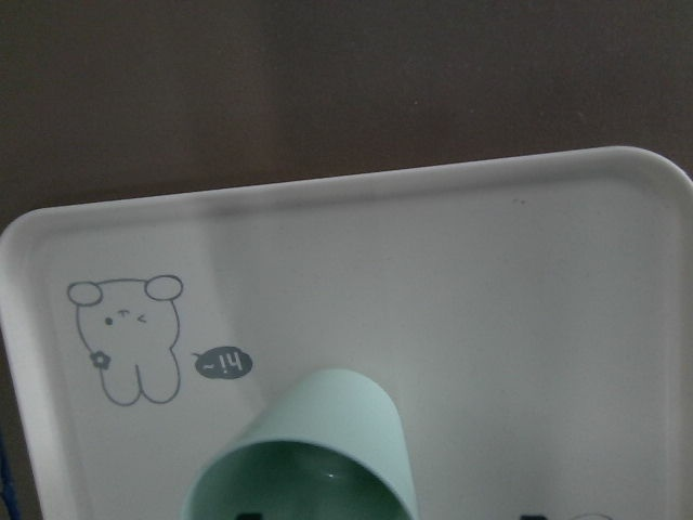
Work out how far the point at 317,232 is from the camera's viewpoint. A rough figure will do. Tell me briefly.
About 22 cm.

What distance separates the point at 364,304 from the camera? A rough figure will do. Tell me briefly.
22 cm or so.

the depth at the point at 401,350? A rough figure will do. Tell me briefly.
That's 23 cm.

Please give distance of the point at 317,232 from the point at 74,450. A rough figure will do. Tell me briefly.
My estimate is 17 cm.

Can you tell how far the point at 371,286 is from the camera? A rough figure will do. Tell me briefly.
The camera is 22 cm from the point at 371,286.

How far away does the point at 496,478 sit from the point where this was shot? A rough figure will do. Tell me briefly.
About 23 cm from the camera.

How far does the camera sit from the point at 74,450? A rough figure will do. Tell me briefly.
That's 26 cm.

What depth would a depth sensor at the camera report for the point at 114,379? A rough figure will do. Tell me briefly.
The point at 114,379 sits about 25 cm away.

